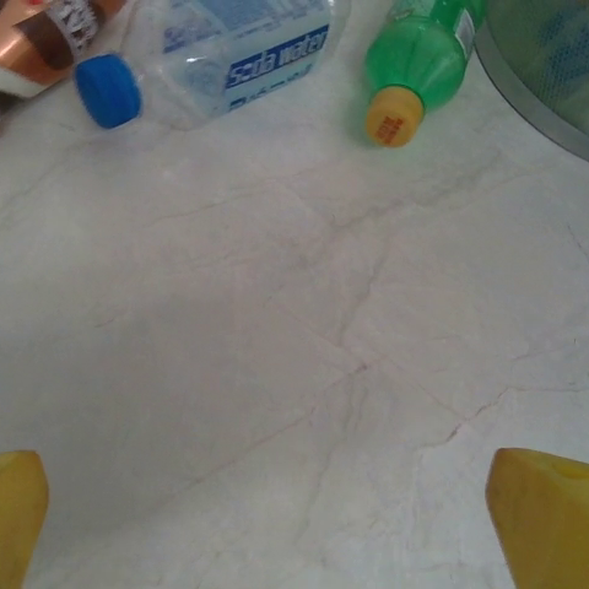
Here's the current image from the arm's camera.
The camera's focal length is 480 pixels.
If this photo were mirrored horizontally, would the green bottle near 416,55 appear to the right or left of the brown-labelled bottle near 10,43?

Left.

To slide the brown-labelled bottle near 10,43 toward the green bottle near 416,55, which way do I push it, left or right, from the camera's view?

Right.

